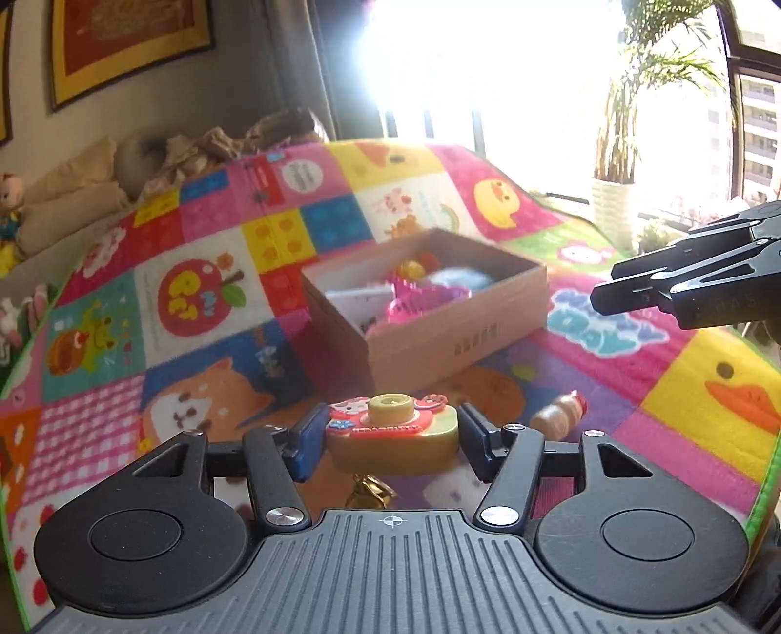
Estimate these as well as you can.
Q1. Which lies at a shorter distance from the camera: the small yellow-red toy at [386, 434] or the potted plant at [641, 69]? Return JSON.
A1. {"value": "small yellow-red toy"}

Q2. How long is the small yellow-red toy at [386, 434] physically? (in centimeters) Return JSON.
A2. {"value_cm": 4.6}

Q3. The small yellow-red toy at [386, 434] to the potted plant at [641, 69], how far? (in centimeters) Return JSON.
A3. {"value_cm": 199.8}

